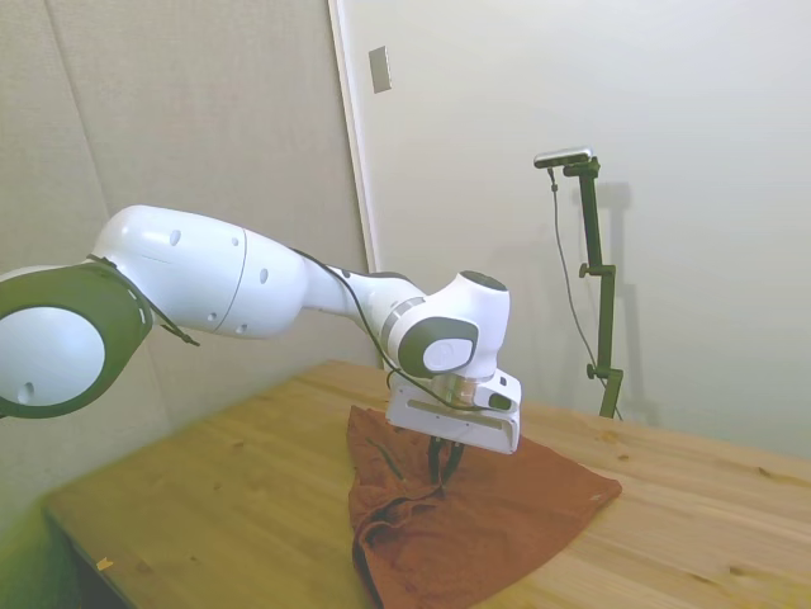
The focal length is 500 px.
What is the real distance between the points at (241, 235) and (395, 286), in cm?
24.9
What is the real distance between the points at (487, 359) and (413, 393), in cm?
12.7
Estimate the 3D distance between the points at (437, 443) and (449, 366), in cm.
18.9
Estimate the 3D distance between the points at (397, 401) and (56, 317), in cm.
47.9
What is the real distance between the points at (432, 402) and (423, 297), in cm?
17.8
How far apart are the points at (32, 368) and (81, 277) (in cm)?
7.2
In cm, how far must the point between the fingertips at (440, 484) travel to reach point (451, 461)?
5.8
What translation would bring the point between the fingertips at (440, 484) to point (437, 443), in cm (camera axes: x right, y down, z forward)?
-0.6, -7.4, -3.7
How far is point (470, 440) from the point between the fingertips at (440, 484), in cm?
11.1
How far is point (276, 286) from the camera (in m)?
0.482
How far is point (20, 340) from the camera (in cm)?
33.3
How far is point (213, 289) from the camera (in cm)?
45.2
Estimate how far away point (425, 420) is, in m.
0.745
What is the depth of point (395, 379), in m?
0.750
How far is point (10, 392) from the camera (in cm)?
33.8
